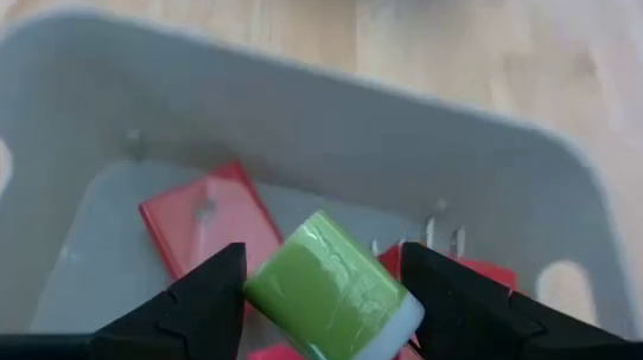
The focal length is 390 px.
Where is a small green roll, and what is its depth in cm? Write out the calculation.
Pixel: (328, 296)
Endpoints: (277, 251), (390, 359)
Size in pixels = √((390 − 277)² + (359 − 251)²) = 156 px
True size ≈ 3.3 cm
Depth = focal length × true size ÷ size in pixels = 390 × 3.3 ÷ 156 = 8.2 cm
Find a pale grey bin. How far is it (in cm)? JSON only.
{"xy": [260, 119], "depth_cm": 15.5}
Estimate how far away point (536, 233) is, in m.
0.14
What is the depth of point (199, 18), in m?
0.23
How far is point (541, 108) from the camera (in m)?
0.26
